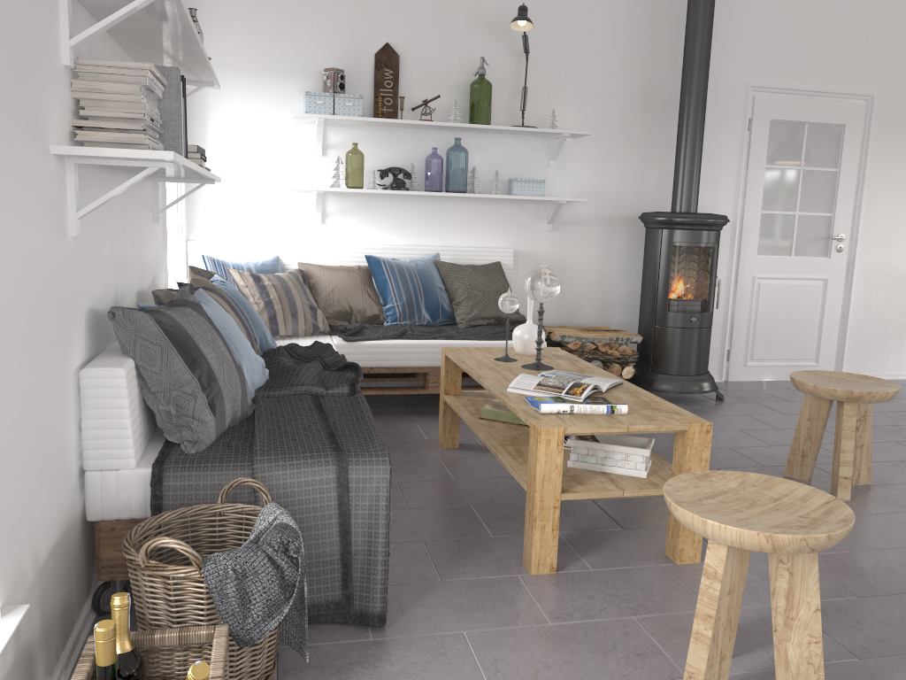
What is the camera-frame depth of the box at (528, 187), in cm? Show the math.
Edges: (508, 186), (544, 188)
Actual size parallel to the image plane ≈ 23.2 cm
Size in the image = √((544 − 508)² + (188 − 186)²) = 36 px
Focal length ≈ 780 px
Depth = focal length × actual size ÷ size in the image = 780 × 23.2 ÷ 36 = 502.7 cm
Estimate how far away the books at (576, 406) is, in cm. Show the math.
Edges: (530, 405), (628, 406)
Actual size parallel to the image plane ≈ 33.6 cm
Size in the image = √((628 − 530)² + (406 − 405)²) = 98 px
Depth = focal length × actual size ÷ size in the image = 780 × 33.6 ÷ 98 = 267.4 cm
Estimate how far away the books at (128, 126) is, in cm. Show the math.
Edges: (84, 119), (162, 128)
Actual size parallel to the image plane ≈ 21.6 cm
Size in the image = √((162 − 84)² + (128 − 119)²) = 79 px
Depth = focal length × actual size ÷ size in the image = 780 × 21.6 ÷ 79 = 213.3 cm
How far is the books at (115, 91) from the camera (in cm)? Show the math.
Edges: (71, 88), (161, 96)
Actual size parallel to the image plane ≈ 24.6 cm
Size in the image = √((161 − 71)² + (96 − 88)²) = 90 px
Depth = focal length × actual size ÷ size in the image = 780 × 24.6 ÷ 90 = 213.2 cm
